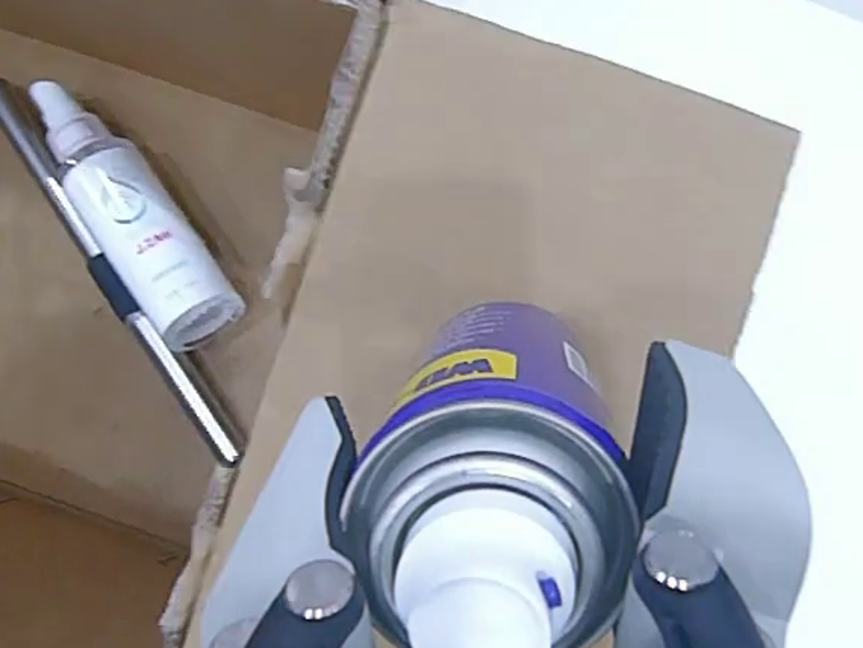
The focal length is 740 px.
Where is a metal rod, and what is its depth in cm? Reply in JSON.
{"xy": [182, 373], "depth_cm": 34.7}
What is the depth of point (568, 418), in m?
0.09
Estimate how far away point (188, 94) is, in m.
0.36
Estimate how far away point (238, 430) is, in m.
0.36
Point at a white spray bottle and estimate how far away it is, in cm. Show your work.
Position in the image: (149, 239)
Opposite edges: (40, 81), (212, 334)
Size in pixels = √((212 - 40)² + (334 - 81)²) = 306 px
Actual size ≈ 14.1 cm
Depth = focal length × actual size / size in pixels = 740 × 14.1 / 306 = 34.1 cm
